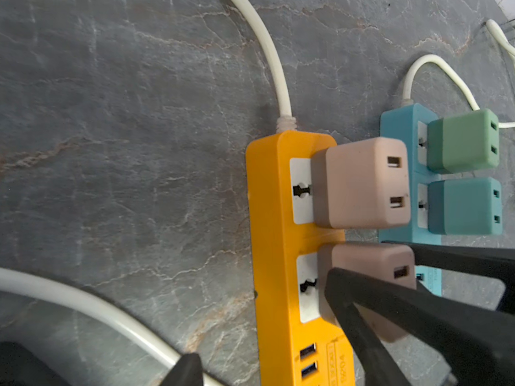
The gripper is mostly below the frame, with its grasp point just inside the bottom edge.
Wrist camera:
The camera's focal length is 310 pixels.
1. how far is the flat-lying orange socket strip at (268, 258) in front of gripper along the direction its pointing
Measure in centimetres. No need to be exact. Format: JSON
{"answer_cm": 8}
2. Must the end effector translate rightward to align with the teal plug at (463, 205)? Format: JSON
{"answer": true}
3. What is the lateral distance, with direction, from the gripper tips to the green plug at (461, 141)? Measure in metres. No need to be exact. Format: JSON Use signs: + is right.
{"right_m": 0.15}
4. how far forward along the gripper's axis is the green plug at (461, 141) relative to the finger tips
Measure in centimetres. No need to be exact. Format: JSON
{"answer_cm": 17}
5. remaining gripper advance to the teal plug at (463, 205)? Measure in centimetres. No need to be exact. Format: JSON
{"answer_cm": 14}
